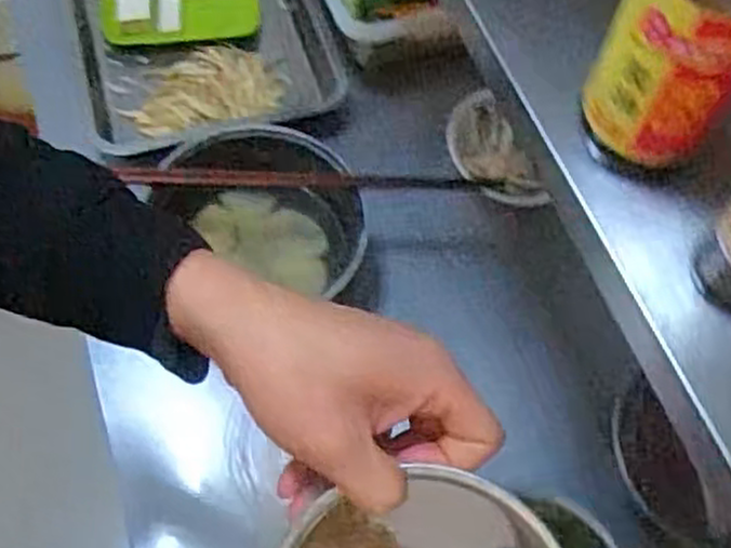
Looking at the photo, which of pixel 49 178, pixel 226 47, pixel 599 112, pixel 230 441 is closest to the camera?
pixel 49 178

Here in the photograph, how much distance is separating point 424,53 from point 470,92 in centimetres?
6.8

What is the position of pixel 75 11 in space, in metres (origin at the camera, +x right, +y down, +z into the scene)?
(-0.358, -0.324, 0.999)

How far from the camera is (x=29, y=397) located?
4.568 ft

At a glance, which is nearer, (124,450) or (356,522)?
(356,522)

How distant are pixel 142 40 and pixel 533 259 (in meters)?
0.515

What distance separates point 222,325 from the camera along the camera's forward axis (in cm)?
34.6

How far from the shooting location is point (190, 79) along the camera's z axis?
0.951 meters

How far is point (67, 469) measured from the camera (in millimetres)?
1392

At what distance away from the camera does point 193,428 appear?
0.800 meters

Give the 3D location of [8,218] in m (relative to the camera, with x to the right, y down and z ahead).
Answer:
(-0.179, -0.027, 0.408)

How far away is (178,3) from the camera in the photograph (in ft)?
3.278

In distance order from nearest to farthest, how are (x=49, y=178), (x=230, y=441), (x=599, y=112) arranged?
1. (x=49, y=178)
2. (x=599, y=112)
3. (x=230, y=441)

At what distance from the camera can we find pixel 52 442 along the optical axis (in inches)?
54.69

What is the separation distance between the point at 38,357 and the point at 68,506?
253 mm

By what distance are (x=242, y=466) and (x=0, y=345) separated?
0.790m

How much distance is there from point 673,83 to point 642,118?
0.098 feet

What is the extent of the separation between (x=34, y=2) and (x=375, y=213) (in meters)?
0.537

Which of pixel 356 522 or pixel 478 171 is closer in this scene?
pixel 356 522

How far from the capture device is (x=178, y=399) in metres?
0.797

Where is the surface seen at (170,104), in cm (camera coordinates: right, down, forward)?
(-21.8, -18.9, 91.7)

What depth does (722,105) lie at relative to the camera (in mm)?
421

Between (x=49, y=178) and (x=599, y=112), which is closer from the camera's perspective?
(x=49, y=178)
